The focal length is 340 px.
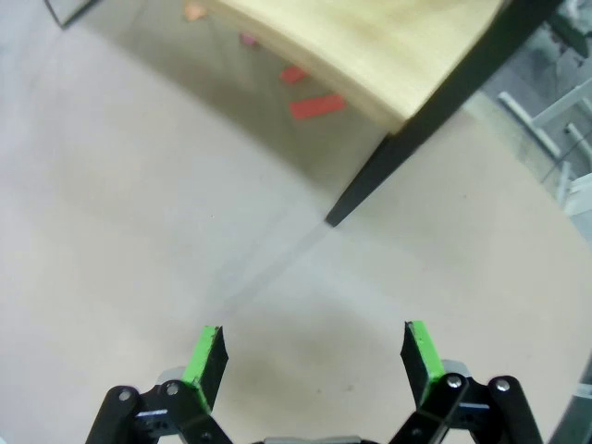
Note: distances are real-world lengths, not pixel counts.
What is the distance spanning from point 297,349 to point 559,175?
6.042ft

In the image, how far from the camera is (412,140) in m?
0.13

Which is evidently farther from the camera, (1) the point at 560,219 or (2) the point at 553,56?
(2) the point at 553,56

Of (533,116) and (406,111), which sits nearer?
(406,111)

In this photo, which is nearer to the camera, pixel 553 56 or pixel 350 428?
pixel 350 428

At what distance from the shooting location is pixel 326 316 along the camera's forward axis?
0.879ft

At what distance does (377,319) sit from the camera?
0.27 metres

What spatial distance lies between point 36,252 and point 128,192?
0.368ft

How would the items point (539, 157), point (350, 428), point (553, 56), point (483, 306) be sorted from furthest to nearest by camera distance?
point (553, 56), point (539, 157), point (483, 306), point (350, 428)

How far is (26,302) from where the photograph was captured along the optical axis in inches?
9.23

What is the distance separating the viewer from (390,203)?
292mm

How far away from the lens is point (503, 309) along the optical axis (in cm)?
28.9

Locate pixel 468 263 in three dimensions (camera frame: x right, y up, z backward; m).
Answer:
(0.166, -0.032, -0.292)

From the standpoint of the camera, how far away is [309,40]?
4.91 inches

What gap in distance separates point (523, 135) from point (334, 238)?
5.378ft

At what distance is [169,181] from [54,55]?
242 millimetres

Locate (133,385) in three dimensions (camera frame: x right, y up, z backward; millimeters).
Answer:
(-138, -131, -238)

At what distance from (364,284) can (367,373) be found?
0.08 meters

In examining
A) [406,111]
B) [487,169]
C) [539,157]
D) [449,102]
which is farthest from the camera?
[539,157]

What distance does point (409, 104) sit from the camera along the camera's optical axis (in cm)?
12.5

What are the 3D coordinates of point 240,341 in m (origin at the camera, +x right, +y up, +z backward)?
(-0.045, -0.090, -0.256)

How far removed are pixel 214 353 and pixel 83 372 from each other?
207 mm

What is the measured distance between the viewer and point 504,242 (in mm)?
301
